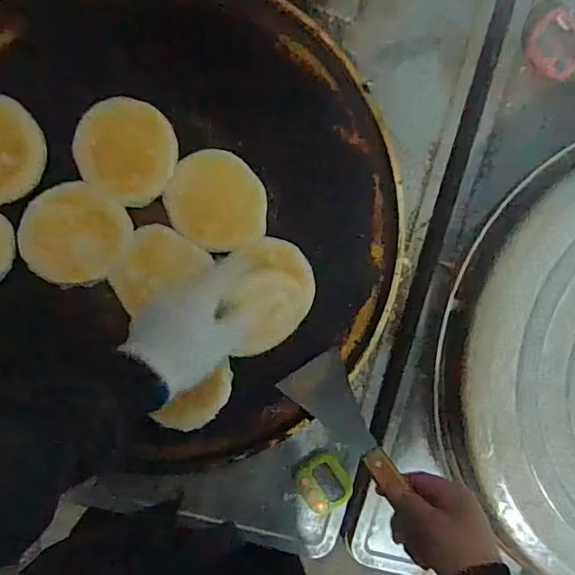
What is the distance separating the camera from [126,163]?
0.587 meters

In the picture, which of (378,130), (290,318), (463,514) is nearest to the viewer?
(463,514)

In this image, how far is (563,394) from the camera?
0.575 meters

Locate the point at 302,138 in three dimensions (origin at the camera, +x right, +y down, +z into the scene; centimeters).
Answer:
(1.7, -16.9, 64.3)

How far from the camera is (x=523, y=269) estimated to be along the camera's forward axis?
58.3 centimetres

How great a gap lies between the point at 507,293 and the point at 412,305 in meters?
0.124

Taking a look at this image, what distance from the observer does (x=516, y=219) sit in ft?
1.949

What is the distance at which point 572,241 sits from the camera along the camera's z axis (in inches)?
23.08

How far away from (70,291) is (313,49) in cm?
38.1

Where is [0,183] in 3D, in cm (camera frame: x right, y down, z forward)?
(-29.9, -10.4, 56.4)

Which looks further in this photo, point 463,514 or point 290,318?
point 290,318

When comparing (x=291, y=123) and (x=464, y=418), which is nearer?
(x=464, y=418)

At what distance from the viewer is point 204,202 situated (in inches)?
23.62

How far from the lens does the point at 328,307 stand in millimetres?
636

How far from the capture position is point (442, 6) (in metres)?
0.704

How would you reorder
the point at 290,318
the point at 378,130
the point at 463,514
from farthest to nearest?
1. the point at 378,130
2. the point at 290,318
3. the point at 463,514

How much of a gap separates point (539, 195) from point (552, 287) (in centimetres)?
10.4

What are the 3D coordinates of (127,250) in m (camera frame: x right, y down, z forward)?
(-0.177, -0.037, 0.586)

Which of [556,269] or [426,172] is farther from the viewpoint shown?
[426,172]

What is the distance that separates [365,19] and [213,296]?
0.423 metres

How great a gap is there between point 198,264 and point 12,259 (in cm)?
19.7

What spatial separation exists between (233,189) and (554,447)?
0.466 meters

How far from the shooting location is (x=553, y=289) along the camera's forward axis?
1.900 feet
